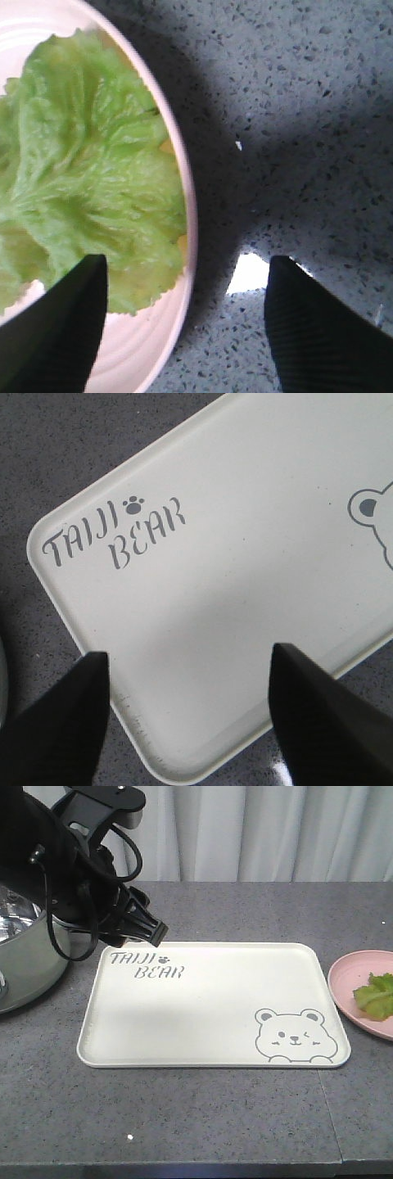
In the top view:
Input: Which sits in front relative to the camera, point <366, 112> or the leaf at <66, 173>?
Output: Point <366, 112>
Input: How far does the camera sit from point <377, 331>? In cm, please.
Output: 8.1 cm
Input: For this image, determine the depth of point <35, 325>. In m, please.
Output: 0.079 m
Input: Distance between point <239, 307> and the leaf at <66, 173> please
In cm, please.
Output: 9.3 cm
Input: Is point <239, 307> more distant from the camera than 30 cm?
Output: Nope
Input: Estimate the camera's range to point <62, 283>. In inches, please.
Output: 3.8 in
